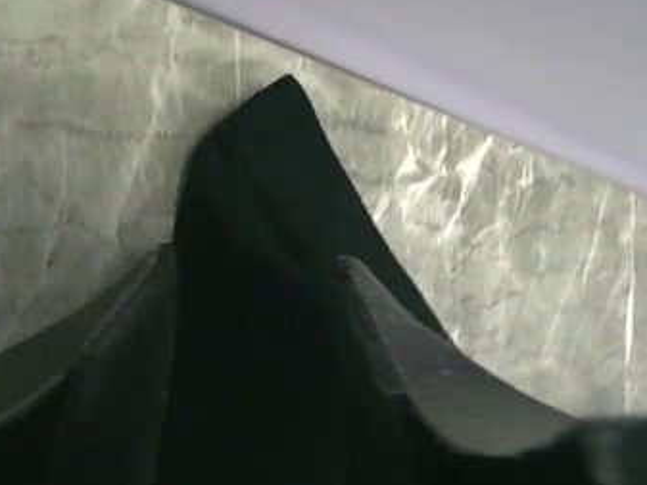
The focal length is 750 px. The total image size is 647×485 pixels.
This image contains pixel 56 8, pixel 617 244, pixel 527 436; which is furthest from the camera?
pixel 617 244

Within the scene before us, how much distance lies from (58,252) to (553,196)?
16.5cm

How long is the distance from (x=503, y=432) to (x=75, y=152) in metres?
0.101

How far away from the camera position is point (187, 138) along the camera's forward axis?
6.15 inches

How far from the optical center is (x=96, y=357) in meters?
0.091

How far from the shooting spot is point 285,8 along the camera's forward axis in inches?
6.63

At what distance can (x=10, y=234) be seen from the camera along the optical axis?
0.438 feet

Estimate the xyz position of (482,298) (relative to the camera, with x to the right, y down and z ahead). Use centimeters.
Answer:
(4.6, 1.6, 22.4)

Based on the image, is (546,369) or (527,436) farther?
(546,369)

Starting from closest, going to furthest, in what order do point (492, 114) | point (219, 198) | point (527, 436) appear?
point (527, 436), point (219, 198), point (492, 114)

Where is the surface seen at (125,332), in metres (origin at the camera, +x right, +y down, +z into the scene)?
(-0.027, 0.012, 0.104)

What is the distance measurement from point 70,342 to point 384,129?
11.8cm

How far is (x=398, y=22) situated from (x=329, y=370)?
8.8 centimetres

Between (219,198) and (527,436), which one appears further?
(219,198)

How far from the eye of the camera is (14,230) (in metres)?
0.134

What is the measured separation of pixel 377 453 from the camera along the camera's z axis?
82mm

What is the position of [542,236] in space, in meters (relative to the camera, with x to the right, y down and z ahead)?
(0.069, -0.002, 0.243)

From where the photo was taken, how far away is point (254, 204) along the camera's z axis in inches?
6.45

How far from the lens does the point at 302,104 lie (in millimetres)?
175

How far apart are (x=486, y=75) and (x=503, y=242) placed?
50 mm

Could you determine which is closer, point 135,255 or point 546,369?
point 135,255

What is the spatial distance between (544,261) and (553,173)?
0.029 meters

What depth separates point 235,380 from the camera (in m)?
0.162
